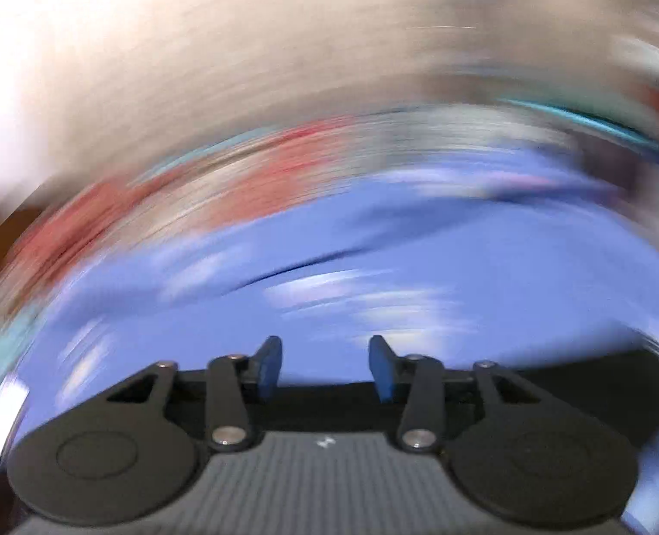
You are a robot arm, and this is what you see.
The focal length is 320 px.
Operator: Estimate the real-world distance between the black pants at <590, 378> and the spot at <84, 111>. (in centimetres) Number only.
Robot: 198.2
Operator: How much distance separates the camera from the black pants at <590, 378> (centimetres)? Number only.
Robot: 21.7
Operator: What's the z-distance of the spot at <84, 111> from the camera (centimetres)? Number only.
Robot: 114.2
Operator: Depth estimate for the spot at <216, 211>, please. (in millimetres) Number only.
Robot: 749
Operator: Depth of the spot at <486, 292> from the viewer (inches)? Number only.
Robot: 13.9
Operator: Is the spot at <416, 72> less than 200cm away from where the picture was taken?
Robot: Yes
